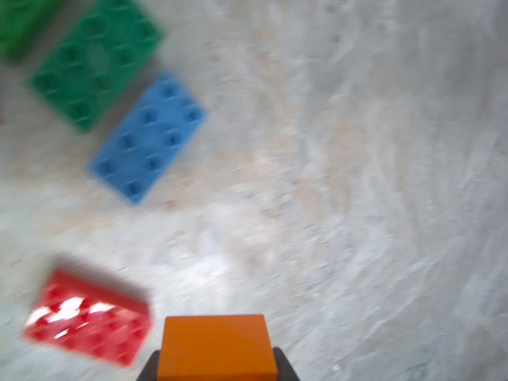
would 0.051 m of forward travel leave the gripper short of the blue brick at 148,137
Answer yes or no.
Yes.

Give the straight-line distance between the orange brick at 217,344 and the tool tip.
0.9 in.

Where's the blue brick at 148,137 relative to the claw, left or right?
Left.

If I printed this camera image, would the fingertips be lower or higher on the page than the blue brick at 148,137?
Lower.

